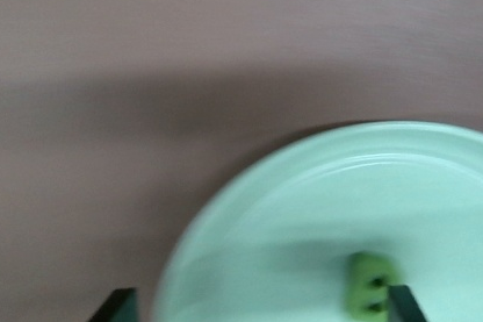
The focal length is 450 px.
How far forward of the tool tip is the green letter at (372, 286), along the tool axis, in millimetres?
About 35 mm.
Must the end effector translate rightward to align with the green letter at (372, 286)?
Yes.
